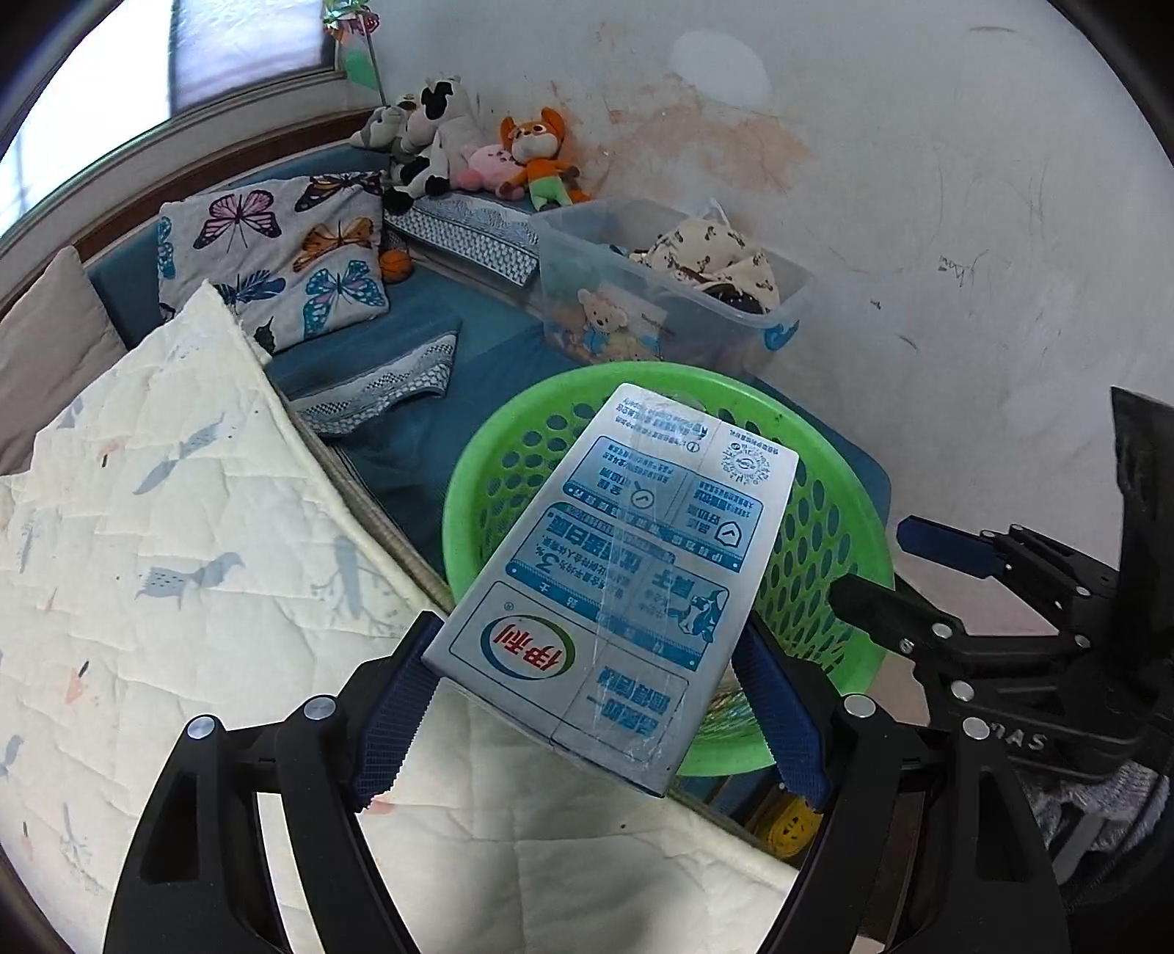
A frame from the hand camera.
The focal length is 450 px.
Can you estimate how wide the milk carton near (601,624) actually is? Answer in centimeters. 6.2 centimeters
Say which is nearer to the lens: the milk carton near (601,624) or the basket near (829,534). The milk carton
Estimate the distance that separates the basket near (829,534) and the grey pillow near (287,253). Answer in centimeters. 111.6 centimeters
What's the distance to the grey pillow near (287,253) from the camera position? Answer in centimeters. 73.8 centimeters
